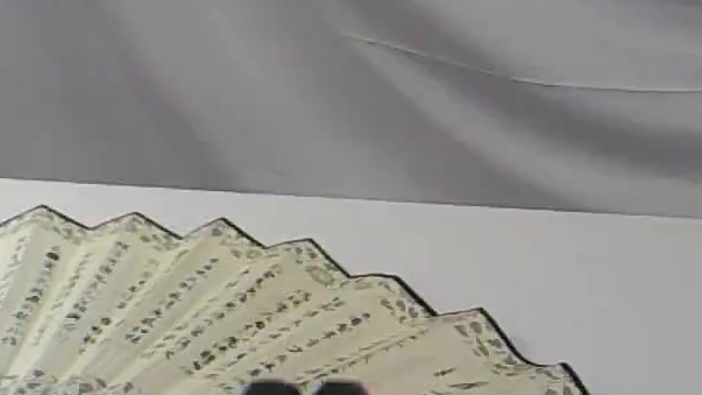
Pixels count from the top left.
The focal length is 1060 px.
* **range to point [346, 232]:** 659 millimetres
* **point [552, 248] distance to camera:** 655 millimetres
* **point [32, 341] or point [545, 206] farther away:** Point [545, 206]
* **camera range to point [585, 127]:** 1534 millimetres
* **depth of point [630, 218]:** 706 millimetres
